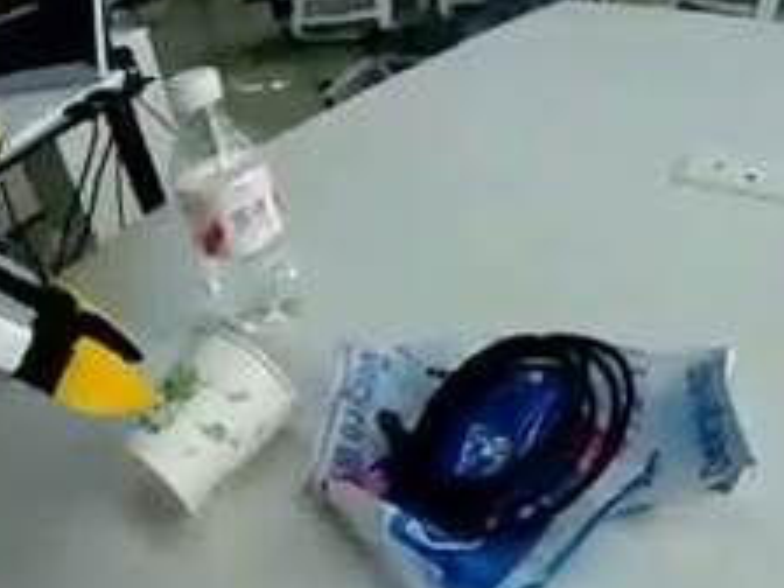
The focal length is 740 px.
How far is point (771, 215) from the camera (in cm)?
50.2
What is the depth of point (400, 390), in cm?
39.4
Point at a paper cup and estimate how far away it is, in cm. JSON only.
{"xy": [229, 397], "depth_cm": 35.5}
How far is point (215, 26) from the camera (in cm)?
467.6
